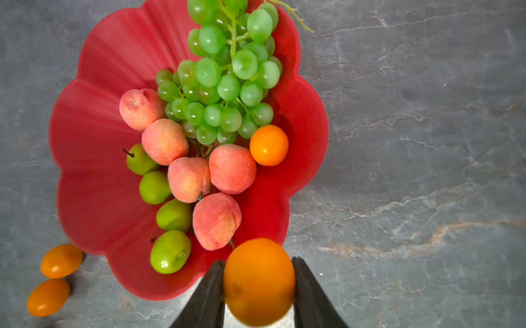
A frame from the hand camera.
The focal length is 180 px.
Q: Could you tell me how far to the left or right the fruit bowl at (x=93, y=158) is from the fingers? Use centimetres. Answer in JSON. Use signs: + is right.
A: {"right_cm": -17.1}
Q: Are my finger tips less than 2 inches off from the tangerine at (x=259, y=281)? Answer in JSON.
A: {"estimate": true}
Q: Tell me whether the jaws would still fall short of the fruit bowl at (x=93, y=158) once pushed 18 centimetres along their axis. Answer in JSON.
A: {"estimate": false}
